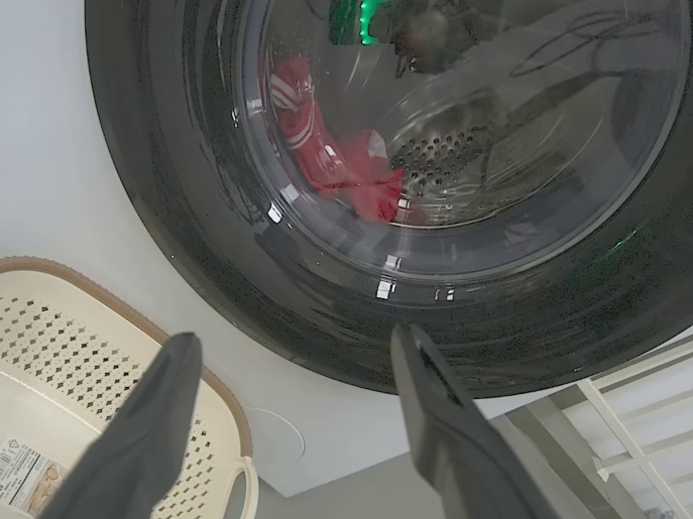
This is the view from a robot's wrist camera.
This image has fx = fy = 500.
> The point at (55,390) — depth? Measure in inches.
18.3 in.
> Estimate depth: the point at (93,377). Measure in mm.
469 mm.
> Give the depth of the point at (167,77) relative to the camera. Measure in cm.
32.0 cm.
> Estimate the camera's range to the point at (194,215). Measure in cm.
36.8 cm.
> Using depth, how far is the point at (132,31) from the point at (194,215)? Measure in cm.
13.1 cm.
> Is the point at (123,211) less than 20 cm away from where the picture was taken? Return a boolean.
False
